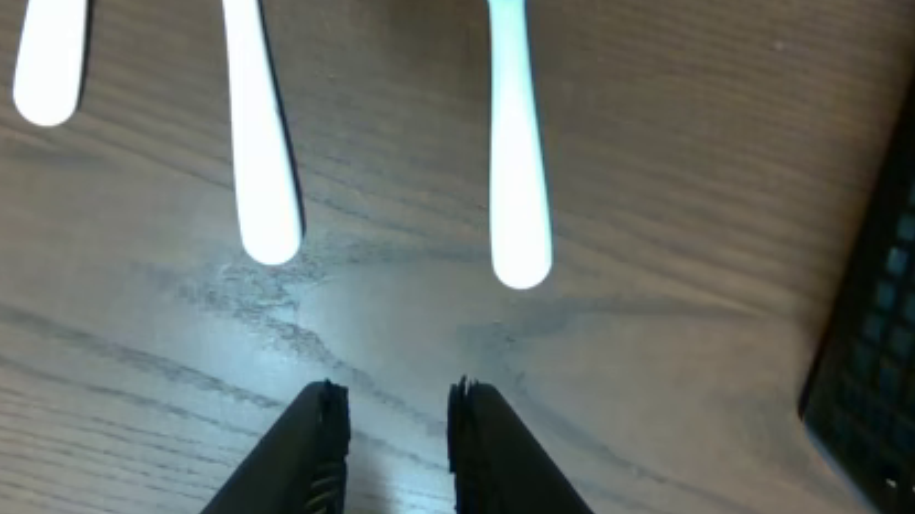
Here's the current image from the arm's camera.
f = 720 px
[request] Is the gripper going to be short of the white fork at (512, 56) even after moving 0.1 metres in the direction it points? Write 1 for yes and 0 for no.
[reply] 1
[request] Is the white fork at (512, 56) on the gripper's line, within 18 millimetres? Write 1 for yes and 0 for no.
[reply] 0
